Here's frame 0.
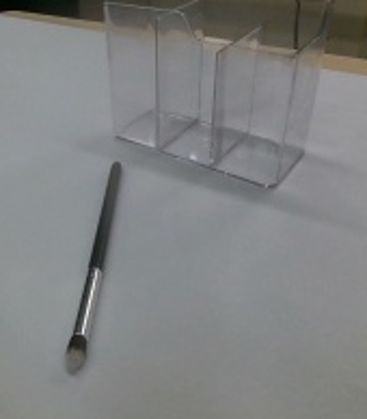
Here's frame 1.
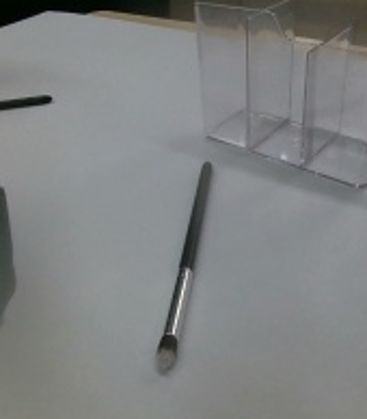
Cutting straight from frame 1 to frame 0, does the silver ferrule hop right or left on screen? left
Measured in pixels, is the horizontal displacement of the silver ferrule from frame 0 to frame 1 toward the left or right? right
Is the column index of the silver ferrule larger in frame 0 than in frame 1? no
